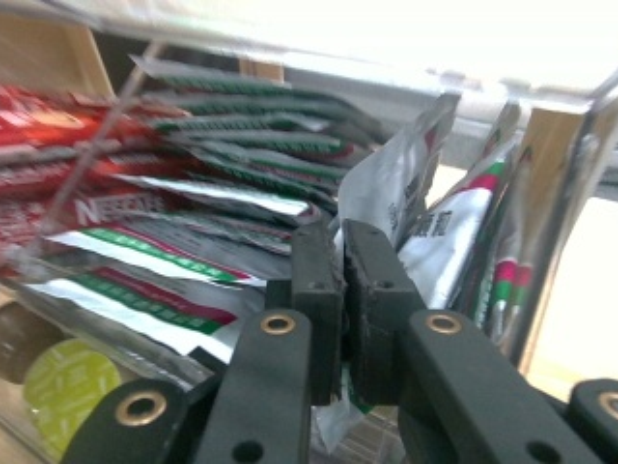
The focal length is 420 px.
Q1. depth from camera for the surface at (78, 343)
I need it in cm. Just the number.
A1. 24

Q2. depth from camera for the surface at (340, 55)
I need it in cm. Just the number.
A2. 12

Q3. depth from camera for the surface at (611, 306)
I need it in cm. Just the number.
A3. 34

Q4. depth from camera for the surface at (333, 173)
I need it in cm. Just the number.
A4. 13

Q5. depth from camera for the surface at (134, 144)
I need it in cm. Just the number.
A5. 15

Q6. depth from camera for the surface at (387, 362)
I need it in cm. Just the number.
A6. 7

